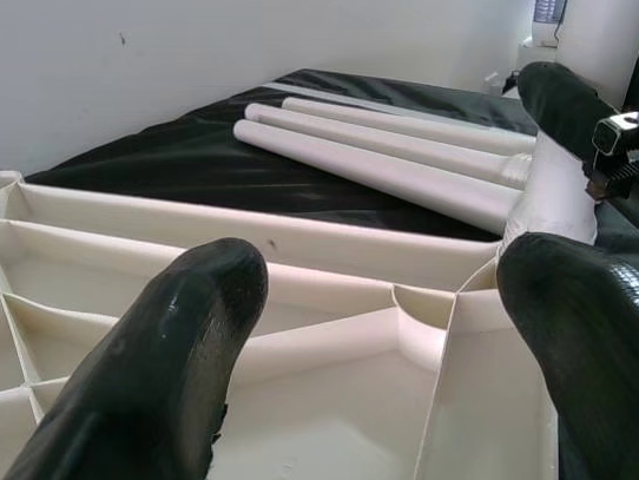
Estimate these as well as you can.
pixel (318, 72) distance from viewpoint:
29.5 inches
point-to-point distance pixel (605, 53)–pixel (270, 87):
22.0 inches
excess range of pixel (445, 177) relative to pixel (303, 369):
5.2 inches
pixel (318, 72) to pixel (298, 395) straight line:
24.4 inches
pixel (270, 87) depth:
27.7 inches
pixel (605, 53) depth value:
7.9 inches
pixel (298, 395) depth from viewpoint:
9.1 inches
